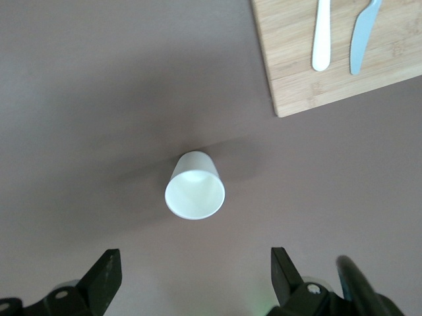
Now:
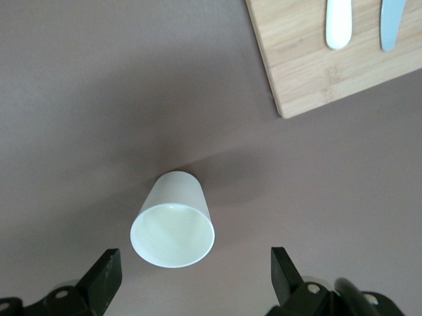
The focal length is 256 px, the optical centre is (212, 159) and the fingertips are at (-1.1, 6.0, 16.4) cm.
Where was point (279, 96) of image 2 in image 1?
[276, 101]
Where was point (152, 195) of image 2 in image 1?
[181, 166]
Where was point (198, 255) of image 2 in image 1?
[210, 211]
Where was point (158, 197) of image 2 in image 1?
[186, 166]
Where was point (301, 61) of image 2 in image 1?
[293, 77]
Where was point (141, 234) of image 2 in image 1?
[171, 193]
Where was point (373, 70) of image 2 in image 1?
[344, 87]
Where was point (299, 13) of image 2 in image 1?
[294, 44]
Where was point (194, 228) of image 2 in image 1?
[210, 191]
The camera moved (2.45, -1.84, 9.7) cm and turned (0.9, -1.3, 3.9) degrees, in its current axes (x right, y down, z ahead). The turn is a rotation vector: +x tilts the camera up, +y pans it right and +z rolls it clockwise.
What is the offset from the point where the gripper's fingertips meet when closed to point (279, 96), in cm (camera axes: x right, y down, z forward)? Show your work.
In image 1: (276, 101)
Lens distortion: small
Corrected for the turn = (276, 101) rotated by (-0.9, 1.3, -3.9) degrees = (278, 100)
Disparity in y = 100 - 96 = 4 px, too small to triangulate
Depth ≈ 25.1 cm
Right of the camera = (x - centre x) * depth / focal length = (279 - 212) * 25.1 / 256 = 6.6 cm
Down from the camera = (y - centre y) * depth / focal length = (96 - 159) * 25.1 / 256 = -6.2 cm
Offset = (right, down, depth) - fingertips = (6.6, -6.2, 25.1) - (-1.1, 6.0, 16.4) = (7.7, -12.2, 8.7) cm
Is that point where the fingertips would close? no
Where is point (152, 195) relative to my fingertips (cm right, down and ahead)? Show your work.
In image 1: (181, 166)
Lens distortion: small
Corrected for the turn = (181, 166) rotated by (-0.9, 1.3, -3.9) degrees = (188, 172)
Disparity in x = 188 - 152 = 36 px
Pixels from centre = 188 - 212 = -24 px
Depth = (focal length * move right - pixels from centre * move ahead) / disparity = (256 * 2.45 - (-24) * 9.7) / 36 = (627.2 - (-232.8)) / 36 = 860 / 36 = 23.9 cm
Right of the camera = (x - centre x) * depth / focal length = (152 - 212) * 23.9 / 256 = -5.6 cm
Down from the camera = (y - centre y) * depth / focal length = (195 - 159) * 23.9 / 256 = 3.4 cm
Offset = (right, down, depth) - fingertips = (-5.6, 3.4, 23.9) - (-1.1, 6.0, 16.4) = (-4.5, -2.6, 7.5) cm
Is that point where the fingertips would close? no
